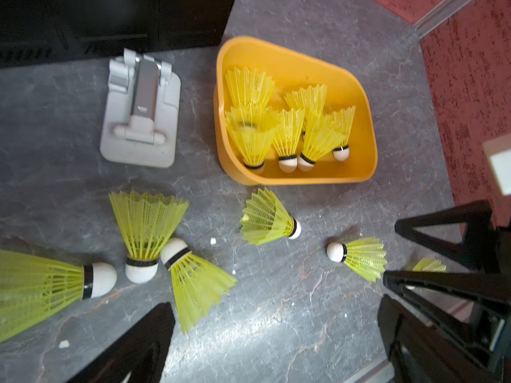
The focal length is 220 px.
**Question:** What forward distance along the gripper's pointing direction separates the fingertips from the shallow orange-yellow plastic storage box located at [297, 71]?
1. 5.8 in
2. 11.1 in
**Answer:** 2. 11.1 in

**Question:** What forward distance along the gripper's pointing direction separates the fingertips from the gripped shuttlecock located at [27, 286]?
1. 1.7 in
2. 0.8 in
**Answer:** 1. 1.7 in

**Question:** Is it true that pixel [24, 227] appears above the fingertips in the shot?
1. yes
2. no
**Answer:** 1. yes

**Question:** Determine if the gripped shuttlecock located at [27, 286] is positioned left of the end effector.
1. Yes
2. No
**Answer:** 1. Yes

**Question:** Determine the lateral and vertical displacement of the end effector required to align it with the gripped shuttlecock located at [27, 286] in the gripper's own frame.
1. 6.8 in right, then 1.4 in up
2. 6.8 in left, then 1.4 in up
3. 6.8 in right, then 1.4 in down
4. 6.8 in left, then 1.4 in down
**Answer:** 4. 6.8 in left, then 1.4 in down

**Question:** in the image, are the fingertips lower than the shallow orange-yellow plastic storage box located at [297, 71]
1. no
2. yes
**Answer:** 2. yes

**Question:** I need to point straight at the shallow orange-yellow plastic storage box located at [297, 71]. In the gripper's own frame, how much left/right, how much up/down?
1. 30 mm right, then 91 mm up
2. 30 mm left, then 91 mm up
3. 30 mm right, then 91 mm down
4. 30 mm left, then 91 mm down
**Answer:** 1. 30 mm right, then 91 mm up

